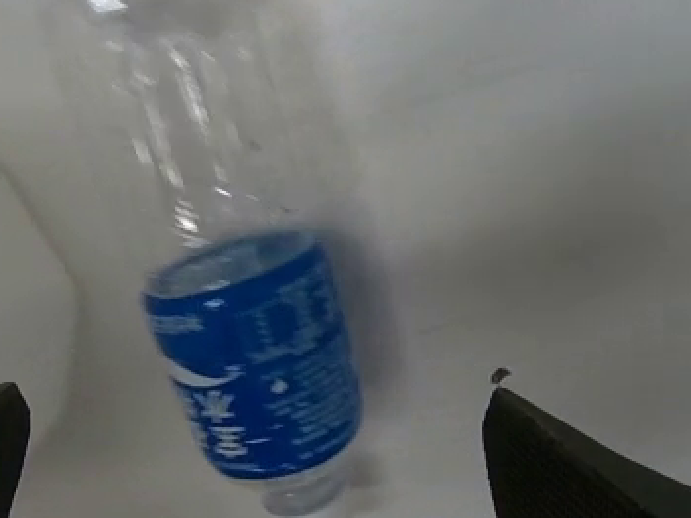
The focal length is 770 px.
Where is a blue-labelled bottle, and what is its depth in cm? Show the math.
Position in the image: (243, 312)
Endpoints: (143, 288), (314, 232)
Size in pixels = √((314 - 143)² + (288 - 232)²) = 180 px
Real size ≈ 5.9 cm
Depth = focal length × real size / size in pixels = 770 × 5.9 / 180 = 25.2 cm
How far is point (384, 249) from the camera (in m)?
0.274
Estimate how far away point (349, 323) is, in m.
0.289
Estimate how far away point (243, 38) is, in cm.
25.9
